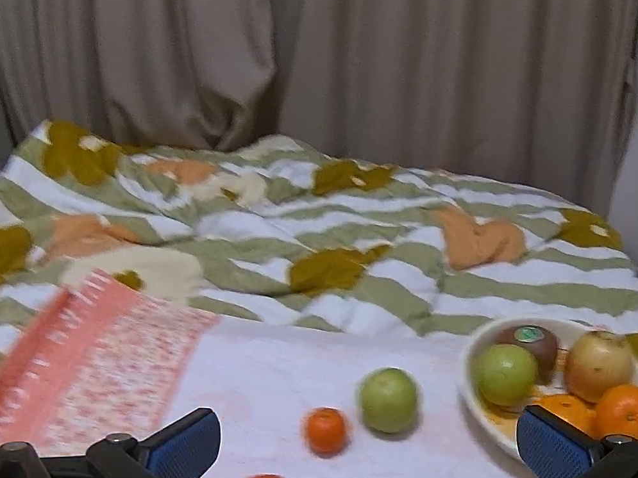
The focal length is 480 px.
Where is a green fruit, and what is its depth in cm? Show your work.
Location: (387, 396)
Opposite edges: (387, 368), (387, 433)
Size in the image = 433 − 368 = 65 px
Physical size ≈ 5.3 cm
Depth = focal length × physical size / size in the image = 480 × 5.3 / 65 = 39.1 cm
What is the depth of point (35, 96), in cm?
126.1
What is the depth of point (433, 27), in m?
1.248
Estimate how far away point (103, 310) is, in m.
0.494
